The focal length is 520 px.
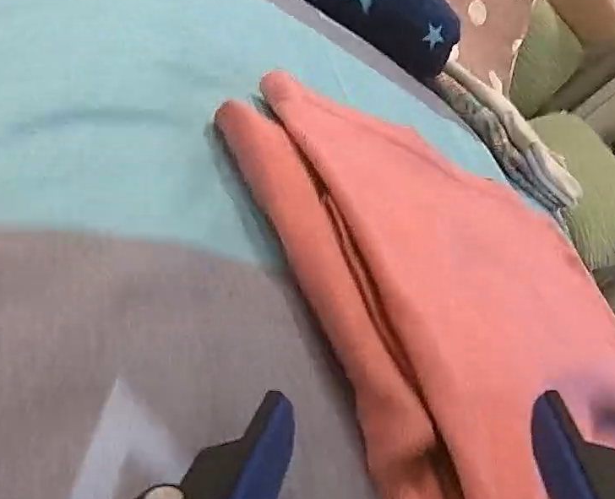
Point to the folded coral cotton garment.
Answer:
[453, 272]

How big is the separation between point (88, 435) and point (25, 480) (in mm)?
21

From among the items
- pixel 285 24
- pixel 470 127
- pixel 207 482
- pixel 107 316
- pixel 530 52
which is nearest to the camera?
pixel 207 482

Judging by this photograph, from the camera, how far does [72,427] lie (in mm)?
113

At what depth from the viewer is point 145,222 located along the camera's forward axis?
0.545 feet

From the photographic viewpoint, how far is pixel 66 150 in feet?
0.547

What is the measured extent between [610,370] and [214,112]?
12.61 inches

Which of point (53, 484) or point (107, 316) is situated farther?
point (107, 316)

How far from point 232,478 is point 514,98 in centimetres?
161.9

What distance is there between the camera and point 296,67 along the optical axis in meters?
0.323

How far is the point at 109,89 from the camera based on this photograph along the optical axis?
19.8 cm

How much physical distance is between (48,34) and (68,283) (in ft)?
0.444

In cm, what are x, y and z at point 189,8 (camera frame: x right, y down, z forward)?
(-7.4, -14.0, 27.9)

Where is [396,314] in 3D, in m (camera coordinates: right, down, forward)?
(0.030, 0.022, 0.177)

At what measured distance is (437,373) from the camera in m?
0.166

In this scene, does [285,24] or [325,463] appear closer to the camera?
[325,463]

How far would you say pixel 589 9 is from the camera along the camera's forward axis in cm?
135.7

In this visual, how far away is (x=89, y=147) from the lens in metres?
0.173
